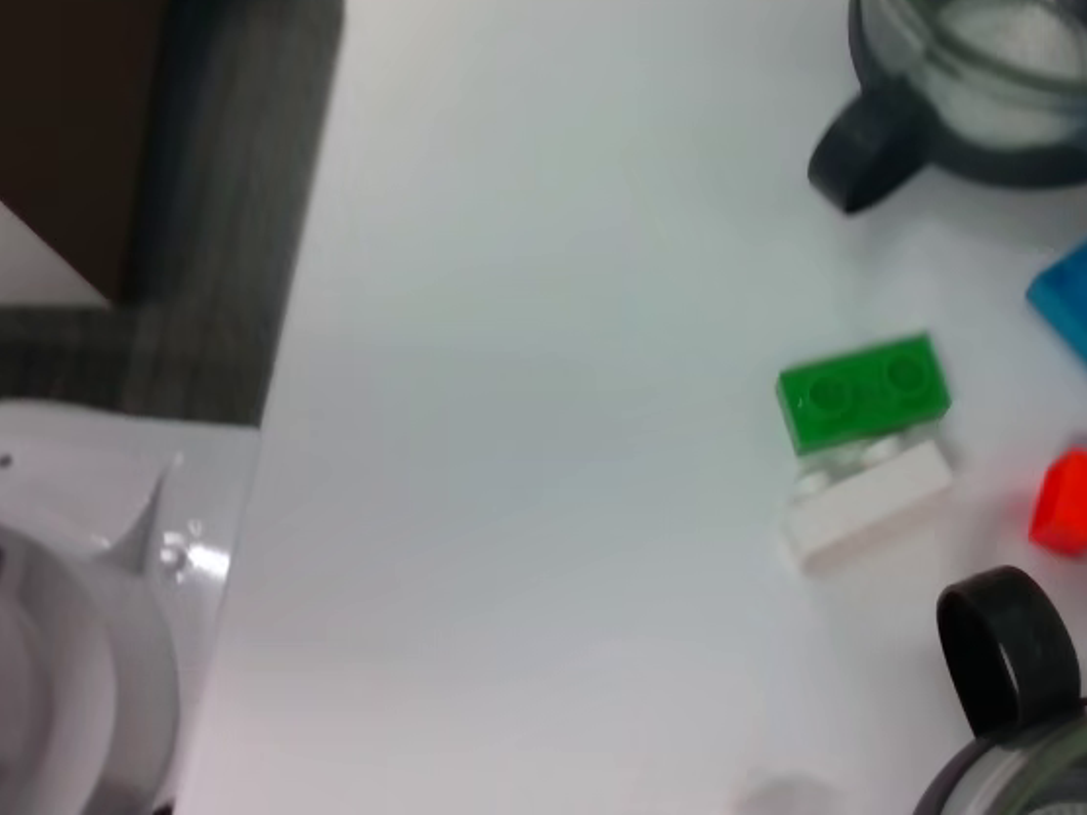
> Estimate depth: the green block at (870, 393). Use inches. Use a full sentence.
From the lens, the green block at (870, 393) is about 9.5 inches away.
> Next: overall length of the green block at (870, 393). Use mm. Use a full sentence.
Based on the photo, the length of the green block at (870, 393) is estimated at 33 millimeters.
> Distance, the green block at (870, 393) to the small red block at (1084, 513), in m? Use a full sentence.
distance from the green block at (870, 393) to the small red block at (1084, 513) is roughly 0.046 meters
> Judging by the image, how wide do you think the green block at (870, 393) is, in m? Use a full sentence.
The green block at (870, 393) has a width of 0.017 meters.
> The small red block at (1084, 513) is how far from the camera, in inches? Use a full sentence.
The distance from the camera to the small red block at (1084, 513) is 9.0 inches.
